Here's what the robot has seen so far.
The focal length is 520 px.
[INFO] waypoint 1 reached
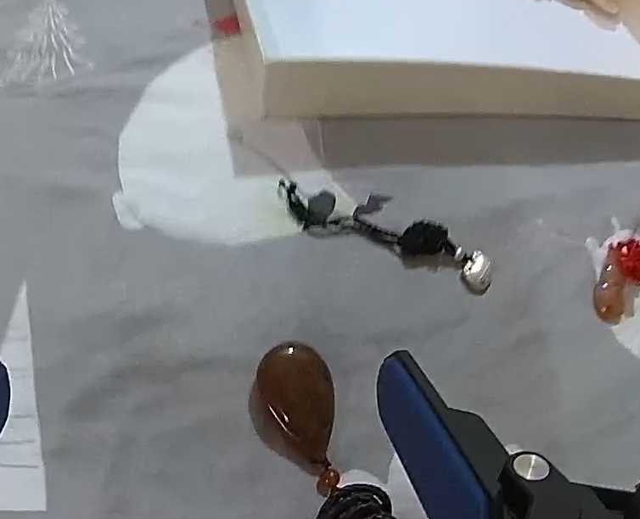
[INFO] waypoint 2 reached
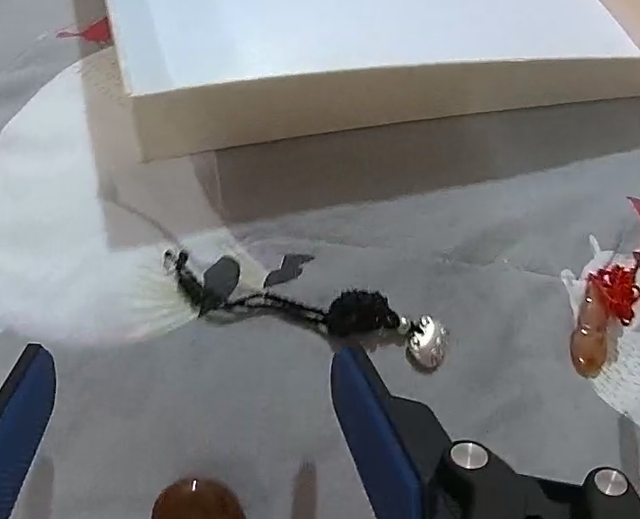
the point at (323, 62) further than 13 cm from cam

yes

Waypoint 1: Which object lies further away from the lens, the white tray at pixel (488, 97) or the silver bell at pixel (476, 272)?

As for the white tray at pixel (488, 97) and the silver bell at pixel (476, 272), the farther away is the white tray.

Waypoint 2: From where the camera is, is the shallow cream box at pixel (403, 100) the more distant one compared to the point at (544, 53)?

no

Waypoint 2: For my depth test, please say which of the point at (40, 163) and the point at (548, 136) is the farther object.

Out of the point at (40, 163) and the point at (548, 136), the one further from the camera is the point at (548, 136).

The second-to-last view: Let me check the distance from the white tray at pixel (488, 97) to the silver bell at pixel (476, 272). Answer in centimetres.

The Euclidean distance from the white tray at pixel (488, 97) to the silver bell at pixel (476, 272) measures 9.1 cm.

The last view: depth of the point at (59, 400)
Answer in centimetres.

Along the camera's viewing axis, the point at (59, 400) is 13.1 cm out.

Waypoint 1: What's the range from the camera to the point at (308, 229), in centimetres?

Relative to the camera, the point at (308, 229) sits at a depth of 19.9 cm.

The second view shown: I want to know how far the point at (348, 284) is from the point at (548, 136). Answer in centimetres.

Measured in 3D, the distance from the point at (348, 284) to the point at (548, 136) is 12.4 cm.

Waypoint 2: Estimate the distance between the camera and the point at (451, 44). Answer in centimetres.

From the look of it, the point at (451, 44) is 23.1 cm from the camera.

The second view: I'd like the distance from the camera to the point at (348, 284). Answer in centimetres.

The distance between the lens and the point at (348, 284) is 16.6 cm.

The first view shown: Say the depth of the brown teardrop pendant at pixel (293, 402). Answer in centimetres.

The brown teardrop pendant at pixel (293, 402) has a depth from the camera of 15.9 cm.

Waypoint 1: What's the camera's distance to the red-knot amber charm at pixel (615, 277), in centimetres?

Along the camera's viewing axis, the red-knot amber charm at pixel (615, 277) is 20.7 cm out.

